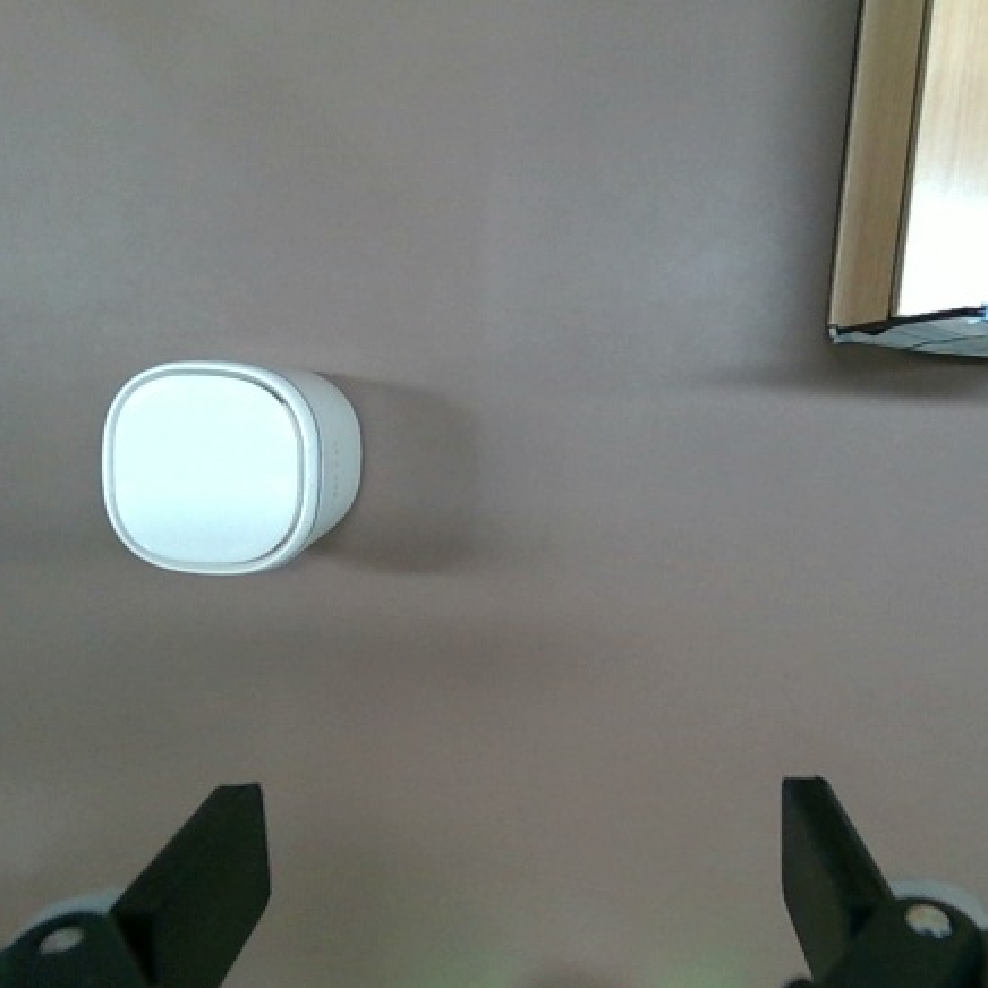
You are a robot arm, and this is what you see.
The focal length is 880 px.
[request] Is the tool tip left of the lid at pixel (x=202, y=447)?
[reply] no
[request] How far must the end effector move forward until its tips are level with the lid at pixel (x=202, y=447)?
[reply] 14.6 in
